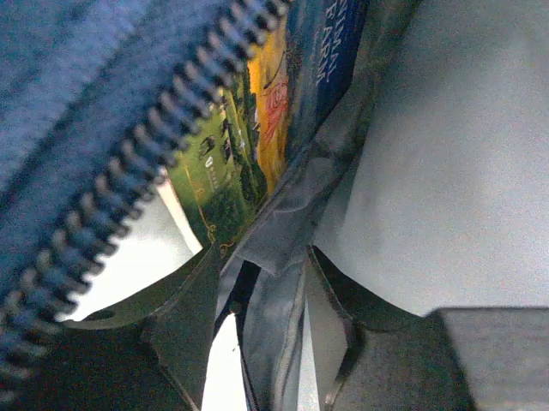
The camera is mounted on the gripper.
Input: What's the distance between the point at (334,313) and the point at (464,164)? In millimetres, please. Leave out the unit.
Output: 127
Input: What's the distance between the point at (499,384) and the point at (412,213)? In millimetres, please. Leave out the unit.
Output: 169
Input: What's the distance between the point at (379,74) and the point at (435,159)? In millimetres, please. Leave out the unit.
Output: 76
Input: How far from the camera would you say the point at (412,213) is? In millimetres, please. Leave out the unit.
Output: 188
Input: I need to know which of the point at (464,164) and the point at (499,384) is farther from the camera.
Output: point at (464,164)
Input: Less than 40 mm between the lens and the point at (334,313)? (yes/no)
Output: no
